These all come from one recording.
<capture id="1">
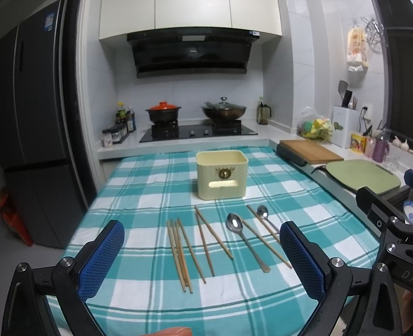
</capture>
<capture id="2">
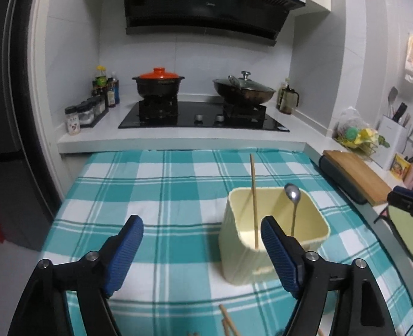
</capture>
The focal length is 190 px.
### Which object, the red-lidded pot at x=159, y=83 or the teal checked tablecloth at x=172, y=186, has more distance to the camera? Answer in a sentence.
Of the two, the red-lidded pot at x=159, y=83 and the teal checked tablecloth at x=172, y=186, the farther is the red-lidded pot.

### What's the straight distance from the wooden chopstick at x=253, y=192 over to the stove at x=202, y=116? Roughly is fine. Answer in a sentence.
A straight line from the wooden chopstick at x=253, y=192 to the stove at x=202, y=116 would be 58 cm long.

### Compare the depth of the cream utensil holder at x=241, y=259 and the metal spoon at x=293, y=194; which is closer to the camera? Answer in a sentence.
Of the cream utensil holder at x=241, y=259 and the metal spoon at x=293, y=194, the one in front from the camera's view is the cream utensil holder.

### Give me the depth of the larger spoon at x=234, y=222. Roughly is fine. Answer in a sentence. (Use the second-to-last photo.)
The depth at the larger spoon at x=234, y=222 is 46 cm.

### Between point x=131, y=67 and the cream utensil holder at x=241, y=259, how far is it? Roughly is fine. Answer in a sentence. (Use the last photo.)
The direct distance between the cream utensil holder at x=241, y=259 and point x=131, y=67 works out to 113 cm.

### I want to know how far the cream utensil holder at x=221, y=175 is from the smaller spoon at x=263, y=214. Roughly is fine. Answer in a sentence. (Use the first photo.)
The cream utensil holder at x=221, y=175 and the smaller spoon at x=263, y=214 sit about 17 cm from each other.

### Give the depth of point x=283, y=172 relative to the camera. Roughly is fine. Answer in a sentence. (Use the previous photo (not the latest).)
Along the camera's viewing axis, point x=283, y=172 is 76 cm out.

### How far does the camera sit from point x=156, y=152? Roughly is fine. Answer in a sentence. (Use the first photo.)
The distance between the camera and point x=156, y=152 comes out to 100 cm.

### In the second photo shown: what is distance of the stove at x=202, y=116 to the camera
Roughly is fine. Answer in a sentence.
The distance from the camera to the stove at x=202, y=116 is 82 cm.

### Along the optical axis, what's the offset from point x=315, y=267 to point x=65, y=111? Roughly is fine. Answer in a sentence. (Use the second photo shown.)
The distance from the camera to point x=65, y=111 exceeds that to point x=315, y=267 by 47 cm.

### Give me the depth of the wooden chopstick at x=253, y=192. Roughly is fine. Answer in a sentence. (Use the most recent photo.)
The estimated depth of the wooden chopstick at x=253, y=192 from the camera is 31 cm.

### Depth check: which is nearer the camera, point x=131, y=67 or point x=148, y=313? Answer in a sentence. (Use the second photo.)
For point x=131, y=67 versus point x=148, y=313, closer to the camera is point x=148, y=313.

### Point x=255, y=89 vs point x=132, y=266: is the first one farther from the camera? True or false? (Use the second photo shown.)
true

